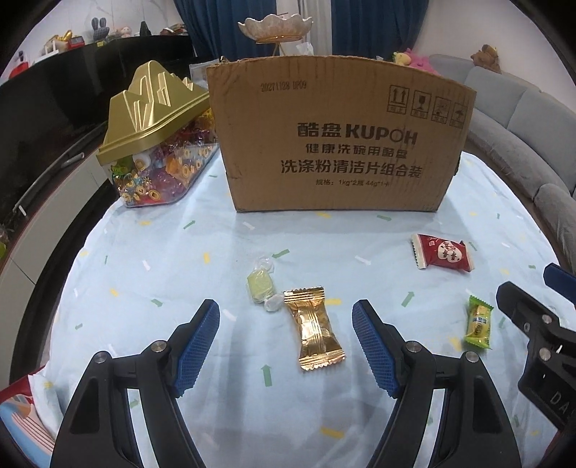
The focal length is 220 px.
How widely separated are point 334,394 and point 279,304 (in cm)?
7.5

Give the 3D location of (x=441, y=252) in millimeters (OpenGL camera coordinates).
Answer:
(136, -7, -159)

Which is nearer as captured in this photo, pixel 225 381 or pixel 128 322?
pixel 225 381

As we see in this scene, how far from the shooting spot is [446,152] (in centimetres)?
15.4

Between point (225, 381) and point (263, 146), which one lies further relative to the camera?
point (263, 146)

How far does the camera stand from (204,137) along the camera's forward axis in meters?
0.30

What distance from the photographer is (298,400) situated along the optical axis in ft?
0.37

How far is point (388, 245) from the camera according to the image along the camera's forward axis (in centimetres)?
18.8

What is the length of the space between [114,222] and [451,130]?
40.7 cm

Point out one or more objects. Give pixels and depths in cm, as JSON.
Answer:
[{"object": "desk", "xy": [151, 252], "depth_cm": 20.2}, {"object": "gold-wrapped candy", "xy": [317, 329], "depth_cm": 13.8}]

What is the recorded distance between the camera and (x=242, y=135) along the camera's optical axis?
16.1 centimetres

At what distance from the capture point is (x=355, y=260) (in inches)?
7.12

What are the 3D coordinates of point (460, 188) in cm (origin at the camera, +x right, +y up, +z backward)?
(26.2, 8.4, -24.6)

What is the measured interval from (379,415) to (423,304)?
0.300 ft

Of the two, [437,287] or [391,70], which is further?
[437,287]

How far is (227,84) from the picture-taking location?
128 mm

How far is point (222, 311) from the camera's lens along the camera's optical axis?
0.515 feet

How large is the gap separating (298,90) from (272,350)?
18.3 centimetres
